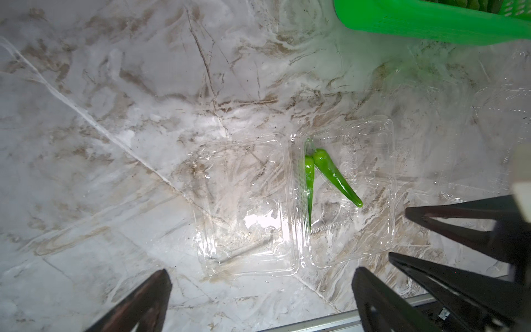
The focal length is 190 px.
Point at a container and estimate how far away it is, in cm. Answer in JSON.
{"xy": [246, 190], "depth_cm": 25.5}
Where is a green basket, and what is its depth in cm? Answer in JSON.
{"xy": [419, 18], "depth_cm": 19.1}
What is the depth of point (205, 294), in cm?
26.0
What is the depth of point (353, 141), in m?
0.286
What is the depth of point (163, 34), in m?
0.207
